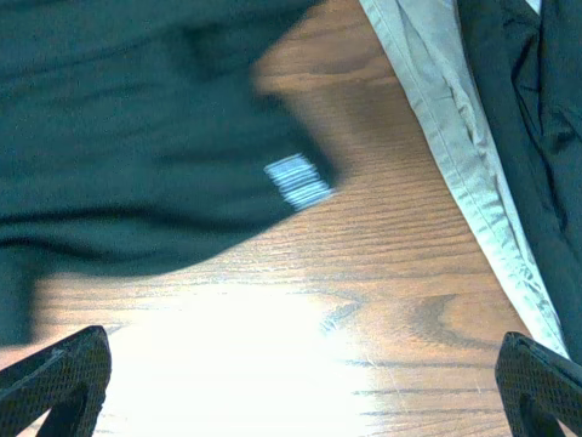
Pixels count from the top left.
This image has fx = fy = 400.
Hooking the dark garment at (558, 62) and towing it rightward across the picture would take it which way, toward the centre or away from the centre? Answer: away from the centre
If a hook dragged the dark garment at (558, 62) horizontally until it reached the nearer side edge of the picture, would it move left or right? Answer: right
